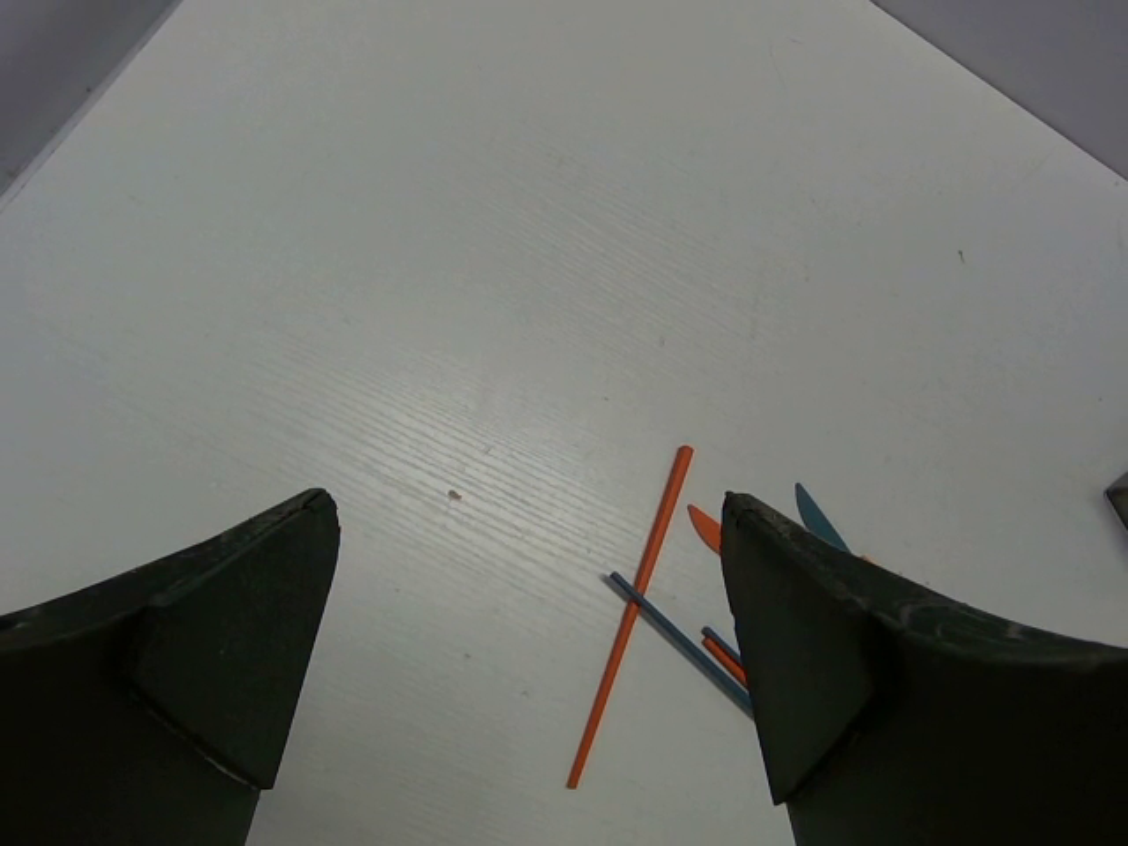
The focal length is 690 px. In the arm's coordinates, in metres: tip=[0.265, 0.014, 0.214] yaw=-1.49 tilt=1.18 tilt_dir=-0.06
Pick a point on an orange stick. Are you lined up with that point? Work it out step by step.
Orange stick: pixel (682, 457)
Where the gripper would land if it went straight down: (406, 571)
Gap right in the picture ≈ 0.151 m
Gap up in the picture ≈ 0.067 m
Picture right, in the arm's axes = (cos(yaw), sin(yaw)) = (cos(-1.49), sin(-1.49)) = (0.081, -0.997)
Picture up, in the arm's axes = (-sin(yaw), cos(yaw)) = (0.997, 0.081)
Move = gap right × picture right + gap up × picture up = 0.151 × (0.081, -0.997) + 0.067 × (0.997, 0.081) = (0.079, -0.145) m
Target = tip + move = (0.265, 0.014) + (0.079, -0.145) = (0.344, -0.131) m
Length of the move = √(0.079² + (-0.145)²) = 0.165 m
Lined up (within 0.02 m)? 0.165 ≥ 0.02, so no
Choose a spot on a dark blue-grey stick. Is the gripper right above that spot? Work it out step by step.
Dark blue-grey stick: pixel (682, 644)
Where the gripper would land if it went straight down: (406, 571)
Gap right in the picture ≈ 0.147 m
Gap up in the picture ≈ -0.035 m
Picture right, in the arm's axes = (cos(yaw), sin(yaw)) = (cos(-1.49), sin(-1.49)) = (0.081, -0.997)
Picture up, in the arm's axes = (-sin(yaw), cos(yaw)) = (0.997, 0.081)
Move = gap right × picture right + gap up × picture up = 0.147 × (0.081, -0.997) + (-0.035) × (0.997, 0.081) = (-0.023, -0.149) m
Target = tip + move = (0.265, 0.014) + (-0.023, -0.149) = (0.242, -0.135) m
Length of the move = √((-0.023)² + (-0.149)²) = 0.151 m
Lined up (within 0.02 m)? 0.151 ≥ 0.02, so no
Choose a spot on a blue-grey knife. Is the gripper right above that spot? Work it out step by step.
Blue-grey knife: pixel (813, 512)
Where the gripper would land if it went straight down: (406, 571)
Gap right in the picture ≈ 0.237 m
Gap up in the picture ≈ 0.040 m
Picture right, in the arm's axes = (cos(yaw), sin(yaw)) = (cos(-1.49), sin(-1.49)) = (0.081, -0.997)
Picture up, in the arm's axes = (-sin(yaw), cos(yaw)) = (0.997, 0.081)
Move = gap right × picture right + gap up × picture up = 0.237 × (0.081, -0.997) + 0.040 × (0.997, 0.081) = (0.059, -0.233) m
Target = tip + move = (0.265, 0.014) + (0.059, -0.233) = (0.324, -0.219) m
Length of the move = √(0.059² + (-0.233)²) = 0.240 m
Lined up (within 0.02 m)? 0.240 ≥ 0.02, so no
